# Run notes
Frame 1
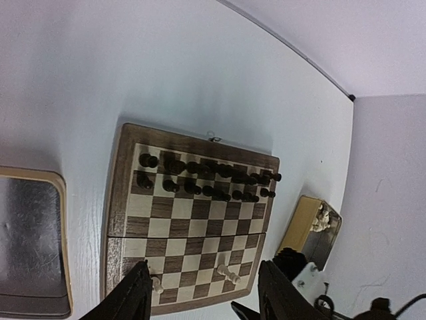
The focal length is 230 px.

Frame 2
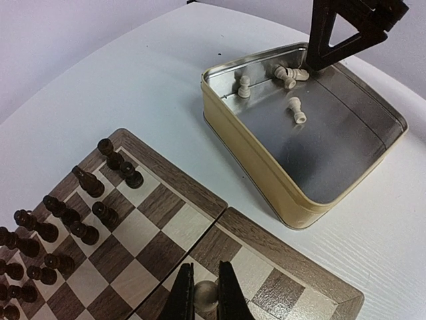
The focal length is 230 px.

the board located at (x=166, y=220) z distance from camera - 17.5 cm
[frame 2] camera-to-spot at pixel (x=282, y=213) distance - 18.8 cm
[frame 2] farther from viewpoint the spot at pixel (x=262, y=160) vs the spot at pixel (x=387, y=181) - the spot at pixel (x=387, y=181)
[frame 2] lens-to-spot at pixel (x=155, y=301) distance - 13.9 cm
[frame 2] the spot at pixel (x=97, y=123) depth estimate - 27.4 cm
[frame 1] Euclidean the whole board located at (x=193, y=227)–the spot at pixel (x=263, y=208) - 14.7 cm
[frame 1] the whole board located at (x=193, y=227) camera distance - 32.1 cm
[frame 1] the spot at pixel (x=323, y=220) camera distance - 55.6 cm
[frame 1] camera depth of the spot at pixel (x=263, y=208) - 39.9 cm
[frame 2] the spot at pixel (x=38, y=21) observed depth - 28.2 cm
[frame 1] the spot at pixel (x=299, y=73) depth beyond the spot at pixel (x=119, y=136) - 21.7 cm
